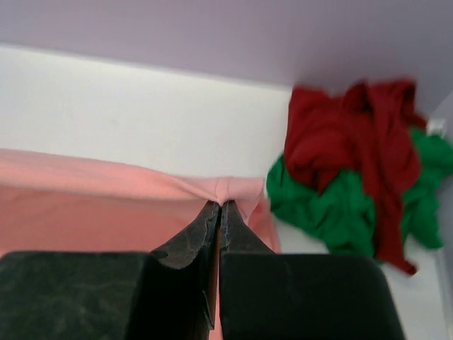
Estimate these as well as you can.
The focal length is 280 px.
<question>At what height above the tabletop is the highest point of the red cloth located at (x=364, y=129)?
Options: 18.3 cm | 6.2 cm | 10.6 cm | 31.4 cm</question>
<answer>10.6 cm</answer>
